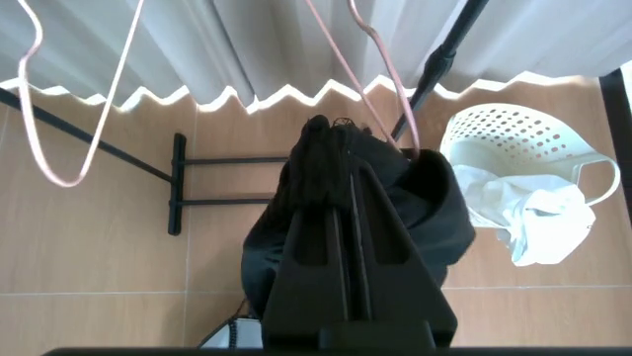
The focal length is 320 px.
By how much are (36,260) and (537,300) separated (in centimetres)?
185.7

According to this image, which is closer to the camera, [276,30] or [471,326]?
[276,30]

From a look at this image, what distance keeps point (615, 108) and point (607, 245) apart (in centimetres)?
52.4

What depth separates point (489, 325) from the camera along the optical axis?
112.5 cm

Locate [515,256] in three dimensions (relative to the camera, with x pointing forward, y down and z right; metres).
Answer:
(0.873, 0.218, 0.549)

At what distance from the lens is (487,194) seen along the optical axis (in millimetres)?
1111

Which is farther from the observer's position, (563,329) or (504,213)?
(563,329)

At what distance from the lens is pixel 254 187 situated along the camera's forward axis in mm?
1257

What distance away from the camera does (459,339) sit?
1124 mm

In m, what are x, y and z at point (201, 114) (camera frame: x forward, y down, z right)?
(1.332, -0.257, -0.464)

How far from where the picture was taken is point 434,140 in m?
1.285

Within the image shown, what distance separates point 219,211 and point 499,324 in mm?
1092

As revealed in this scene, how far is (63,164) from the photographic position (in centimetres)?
130.7

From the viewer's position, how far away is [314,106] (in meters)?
1.329

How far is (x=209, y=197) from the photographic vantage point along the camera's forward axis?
1254 millimetres

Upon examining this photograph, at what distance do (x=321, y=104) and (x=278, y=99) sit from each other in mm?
177

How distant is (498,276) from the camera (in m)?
1.160

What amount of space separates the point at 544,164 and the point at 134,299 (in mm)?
1503

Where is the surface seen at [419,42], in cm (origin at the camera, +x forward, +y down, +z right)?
(103.1, -43.0, 33.6)

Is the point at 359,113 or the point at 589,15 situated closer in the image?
the point at 589,15

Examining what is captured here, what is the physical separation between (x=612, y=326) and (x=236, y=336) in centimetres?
128.0
